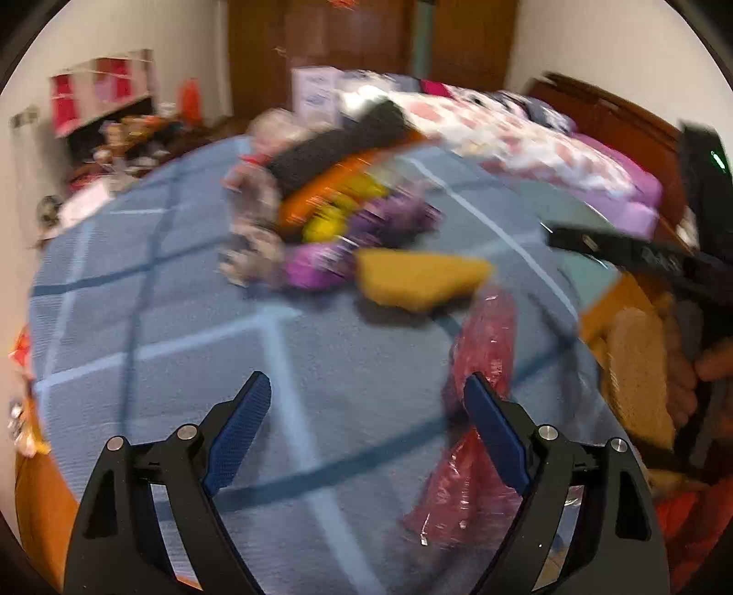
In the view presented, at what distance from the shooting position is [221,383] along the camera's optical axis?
0.138 m

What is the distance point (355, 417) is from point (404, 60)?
11.489ft

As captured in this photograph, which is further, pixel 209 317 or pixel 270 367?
pixel 209 317

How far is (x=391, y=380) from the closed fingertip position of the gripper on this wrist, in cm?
2.1

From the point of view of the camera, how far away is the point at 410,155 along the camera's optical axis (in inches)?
14.11

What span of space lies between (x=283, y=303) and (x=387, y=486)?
127mm

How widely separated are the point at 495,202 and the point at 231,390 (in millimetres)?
306

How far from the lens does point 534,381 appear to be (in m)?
0.142

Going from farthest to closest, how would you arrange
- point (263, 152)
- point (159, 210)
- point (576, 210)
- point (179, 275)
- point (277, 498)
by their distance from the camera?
point (576, 210) > point (159, 210) > point (263, 152) > point (179, 275) > point (277, 498)

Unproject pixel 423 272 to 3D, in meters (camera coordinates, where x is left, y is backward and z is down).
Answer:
(-0.034, -0.169, -0.017)

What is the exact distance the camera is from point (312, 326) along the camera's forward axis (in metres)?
0.170

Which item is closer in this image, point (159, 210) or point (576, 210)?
point (159, 210)

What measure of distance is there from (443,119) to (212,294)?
85.2 cm

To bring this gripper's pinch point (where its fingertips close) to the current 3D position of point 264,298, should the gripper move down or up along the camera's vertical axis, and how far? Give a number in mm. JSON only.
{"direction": "up", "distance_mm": 36}

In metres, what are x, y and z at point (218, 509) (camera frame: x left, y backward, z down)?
(0.068, -0.089, 0.095)

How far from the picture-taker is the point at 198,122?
4.747 feet

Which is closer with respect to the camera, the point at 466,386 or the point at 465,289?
the point at 466,386

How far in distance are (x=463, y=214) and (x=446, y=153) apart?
169 millimetres

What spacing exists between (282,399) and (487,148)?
91.3 cm

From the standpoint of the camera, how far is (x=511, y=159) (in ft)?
2.492

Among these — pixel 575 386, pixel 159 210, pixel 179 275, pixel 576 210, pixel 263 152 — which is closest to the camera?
pixel 575 386

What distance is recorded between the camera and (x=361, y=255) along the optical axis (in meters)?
0.173

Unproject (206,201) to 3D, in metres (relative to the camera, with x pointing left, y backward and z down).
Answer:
(0.184, -0.272, -0.114)

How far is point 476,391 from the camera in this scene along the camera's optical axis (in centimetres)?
9.9

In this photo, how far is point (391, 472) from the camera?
110mm

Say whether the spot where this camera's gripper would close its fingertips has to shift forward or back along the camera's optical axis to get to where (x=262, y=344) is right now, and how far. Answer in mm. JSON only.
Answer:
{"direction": "forward", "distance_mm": 29}

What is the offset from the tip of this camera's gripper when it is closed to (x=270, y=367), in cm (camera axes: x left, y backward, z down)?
(5.3, -1.8, 0.3)
